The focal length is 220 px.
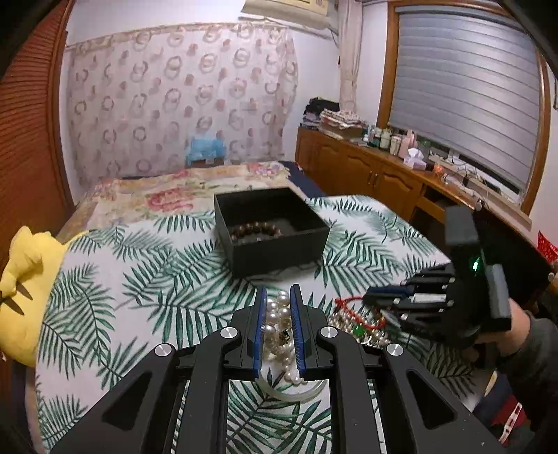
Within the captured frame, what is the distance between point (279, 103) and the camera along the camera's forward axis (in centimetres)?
186.6

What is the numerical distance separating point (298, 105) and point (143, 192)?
1.77 meters

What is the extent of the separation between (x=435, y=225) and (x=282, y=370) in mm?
1603

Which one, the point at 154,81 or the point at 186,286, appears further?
the point at 154,81

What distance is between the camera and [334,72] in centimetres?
182.1

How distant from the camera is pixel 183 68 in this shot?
1330mm

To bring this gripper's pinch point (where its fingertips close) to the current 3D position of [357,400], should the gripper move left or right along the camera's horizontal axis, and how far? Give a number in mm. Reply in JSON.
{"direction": "right", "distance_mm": 21}

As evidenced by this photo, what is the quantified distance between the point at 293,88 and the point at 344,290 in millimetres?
2234

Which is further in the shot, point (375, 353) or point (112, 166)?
point (112, 166)

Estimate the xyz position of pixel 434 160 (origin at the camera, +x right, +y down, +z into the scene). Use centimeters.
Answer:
(117.8, -58.5, 123.2)

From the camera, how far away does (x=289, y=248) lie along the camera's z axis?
0.860 ft

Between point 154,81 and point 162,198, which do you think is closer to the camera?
point 162,198

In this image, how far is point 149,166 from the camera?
171.0 cm

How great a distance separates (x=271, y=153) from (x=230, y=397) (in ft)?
7.36

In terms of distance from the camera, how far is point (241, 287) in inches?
9.89

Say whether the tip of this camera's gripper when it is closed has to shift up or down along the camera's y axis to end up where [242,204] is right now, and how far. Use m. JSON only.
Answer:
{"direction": "up", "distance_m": 0.088}

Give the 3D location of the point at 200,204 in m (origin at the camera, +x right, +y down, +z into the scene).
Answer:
(-0.381, -0.164, 0.989)

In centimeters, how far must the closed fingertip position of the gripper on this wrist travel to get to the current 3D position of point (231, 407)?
11.7

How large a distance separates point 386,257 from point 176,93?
2.06 meters

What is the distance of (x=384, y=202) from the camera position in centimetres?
136.2

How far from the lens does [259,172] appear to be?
139.1 centimetres

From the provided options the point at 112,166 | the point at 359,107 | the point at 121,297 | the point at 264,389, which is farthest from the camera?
the point at 359,107

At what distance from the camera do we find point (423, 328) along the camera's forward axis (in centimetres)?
15.6

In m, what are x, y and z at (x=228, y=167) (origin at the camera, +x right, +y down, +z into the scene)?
(-0.343, -0.483, 1.387)

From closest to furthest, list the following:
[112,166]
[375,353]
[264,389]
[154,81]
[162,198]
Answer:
[375,353] → [264,389] → [162,198] → [154,81] → [112,166]

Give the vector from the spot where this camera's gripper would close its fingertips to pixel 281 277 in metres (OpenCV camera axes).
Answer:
(0.004, 0.016, 0.141)

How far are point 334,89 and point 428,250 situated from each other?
2.35 metres
